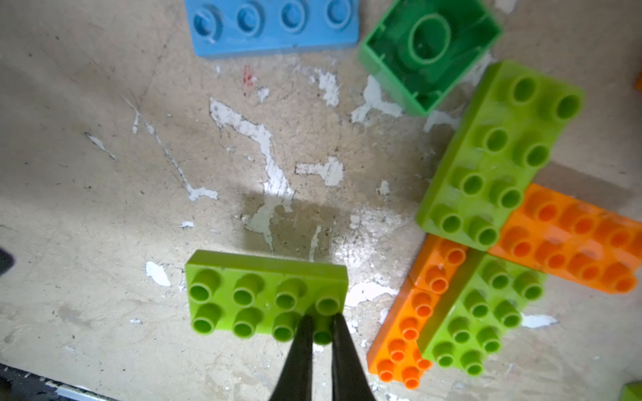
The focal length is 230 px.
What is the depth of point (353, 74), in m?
0.096
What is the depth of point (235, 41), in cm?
8.5
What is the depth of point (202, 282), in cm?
8.4
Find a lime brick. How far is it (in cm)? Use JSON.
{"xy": [267, 295], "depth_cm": 9.0}
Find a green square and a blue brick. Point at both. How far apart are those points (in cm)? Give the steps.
Green square: pixel (427, 51), depth: about 8.0 cm
Blue brick: pixel (275, 24), depth: about 8.3 cm
Offset in the image plane: about 5.6 cm
Depth offset = 8.3 - 8.0 = 0.3 cm
Distance = sqrt(offset in the image plane^2 + depth offset^2) = sqrt(5.6^2 + 0.3^2) = 5.6 cm
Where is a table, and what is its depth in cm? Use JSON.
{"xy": [104, 173], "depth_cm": 11.5}
